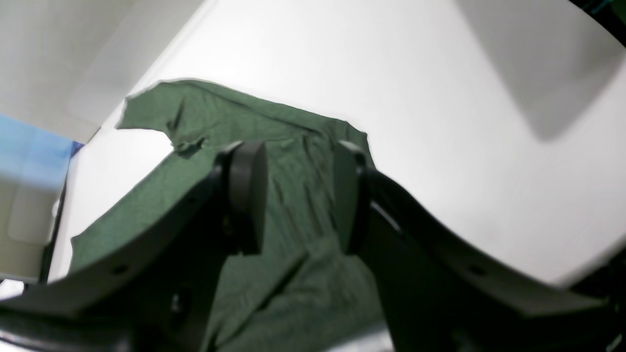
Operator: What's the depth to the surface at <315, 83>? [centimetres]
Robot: Approximately 33.3 centimetres.
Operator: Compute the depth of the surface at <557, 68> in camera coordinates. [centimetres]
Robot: Its depth is about 19.6 centimetres.
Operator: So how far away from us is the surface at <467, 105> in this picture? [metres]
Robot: It's 0.222 metres away.
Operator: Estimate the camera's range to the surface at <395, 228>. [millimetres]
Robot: Somewhere near 73 millimetres.
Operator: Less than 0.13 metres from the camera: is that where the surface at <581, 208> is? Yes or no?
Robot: No
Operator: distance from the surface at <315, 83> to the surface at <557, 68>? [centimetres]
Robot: Looks like 22.7 centimetres.
